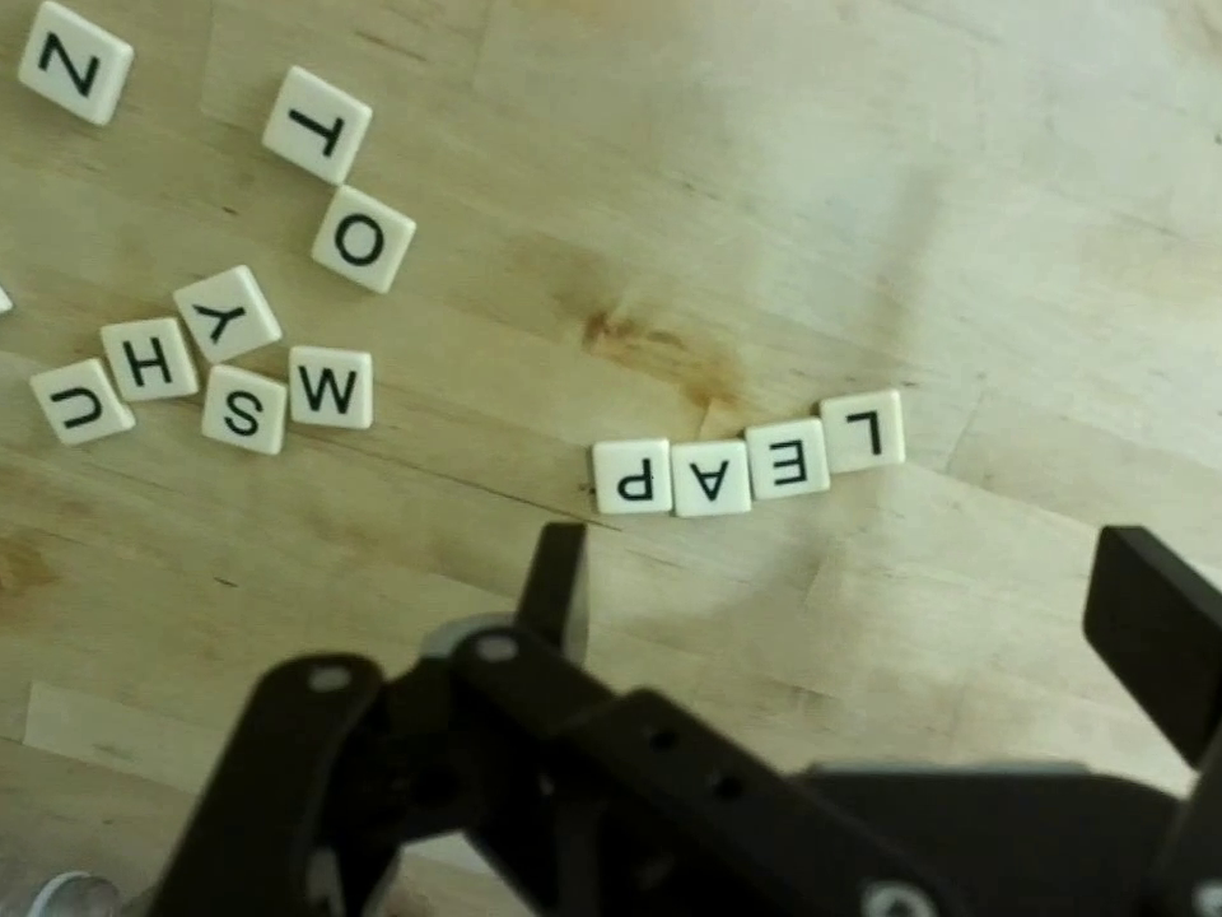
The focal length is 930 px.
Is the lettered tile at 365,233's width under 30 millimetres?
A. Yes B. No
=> A
